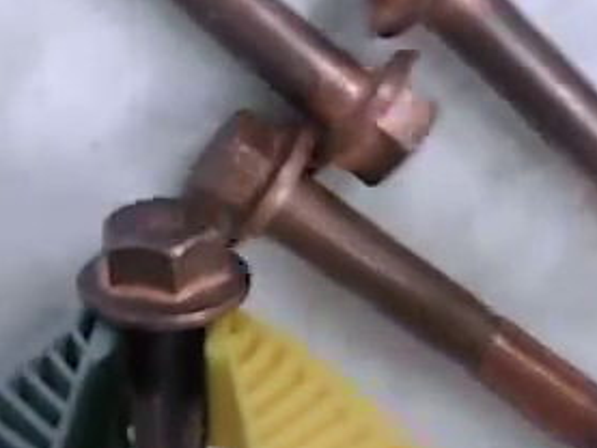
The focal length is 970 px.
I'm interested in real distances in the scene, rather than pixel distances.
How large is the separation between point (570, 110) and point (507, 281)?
29mm

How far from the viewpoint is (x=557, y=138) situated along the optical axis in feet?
0.47

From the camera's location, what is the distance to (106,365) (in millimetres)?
113

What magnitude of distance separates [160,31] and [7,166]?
1.19 inches

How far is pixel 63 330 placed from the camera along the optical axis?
116 millimetres

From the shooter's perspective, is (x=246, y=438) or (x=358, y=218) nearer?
(x=246, y=438)

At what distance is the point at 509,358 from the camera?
0.15 metres

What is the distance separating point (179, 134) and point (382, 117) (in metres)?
0.03

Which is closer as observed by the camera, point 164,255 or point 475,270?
point 164,255

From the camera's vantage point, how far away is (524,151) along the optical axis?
0.502 feet

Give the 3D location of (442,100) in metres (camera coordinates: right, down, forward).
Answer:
(0.022, -0.019, 0.150)

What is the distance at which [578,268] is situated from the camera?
0.16m

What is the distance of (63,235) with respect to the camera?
14.2 cm

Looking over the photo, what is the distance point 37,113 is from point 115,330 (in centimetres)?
4.1

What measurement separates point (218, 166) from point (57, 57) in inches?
1.20

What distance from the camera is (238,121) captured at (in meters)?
0.14

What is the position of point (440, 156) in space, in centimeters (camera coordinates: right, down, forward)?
(2.2, -1.0, 15.1)

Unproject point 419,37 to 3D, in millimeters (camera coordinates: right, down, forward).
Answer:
(18, -28, 148)

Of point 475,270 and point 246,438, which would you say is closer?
point 246,438

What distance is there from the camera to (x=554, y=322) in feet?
0.51
